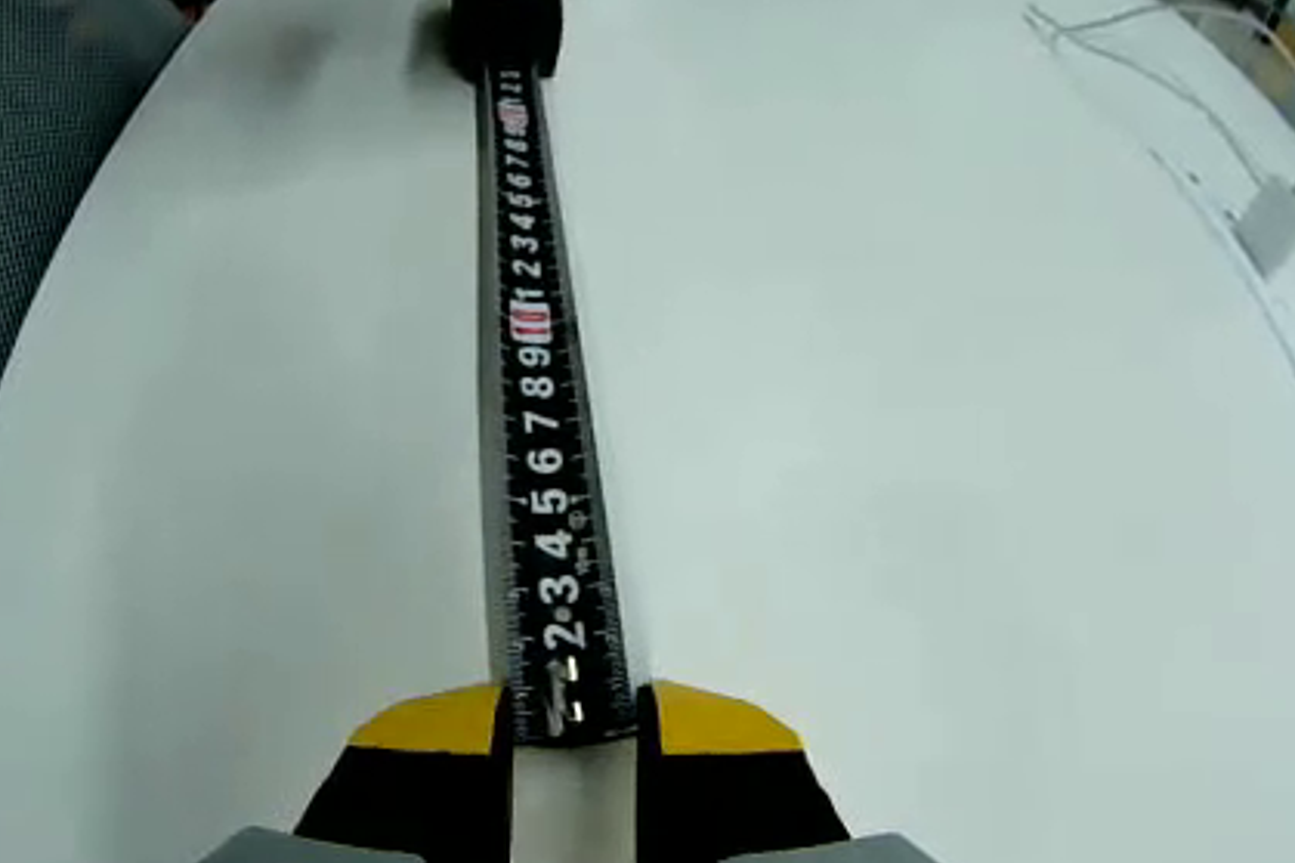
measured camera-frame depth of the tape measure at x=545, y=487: 0.146 meters
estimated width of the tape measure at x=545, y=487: 0.026 meters
